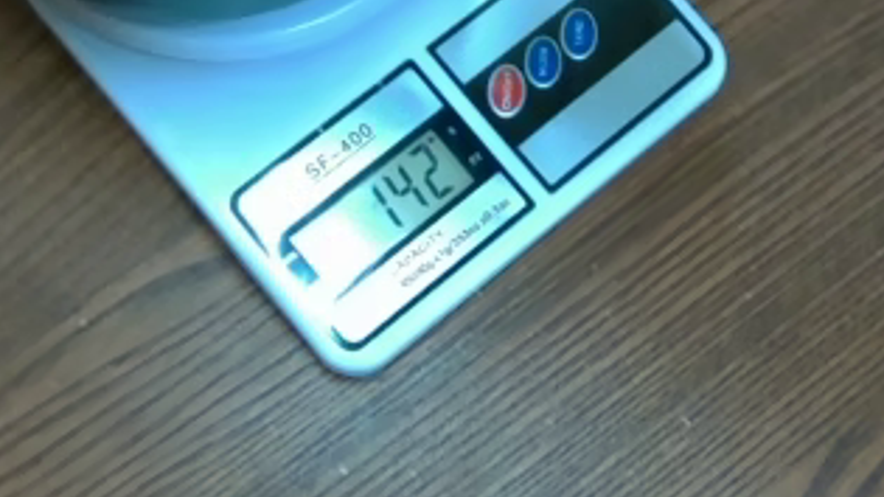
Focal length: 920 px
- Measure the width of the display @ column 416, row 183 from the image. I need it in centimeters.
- I'd say 2.0 centimeters.
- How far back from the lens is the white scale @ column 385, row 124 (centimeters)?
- About 26.0 centimeters.
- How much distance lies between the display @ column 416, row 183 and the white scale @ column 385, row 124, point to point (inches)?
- Around 0.8 inches.
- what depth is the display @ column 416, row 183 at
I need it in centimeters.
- I'd say 25.9 centimeters.
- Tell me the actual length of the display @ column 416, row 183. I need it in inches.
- I'd say 2.0 inches.
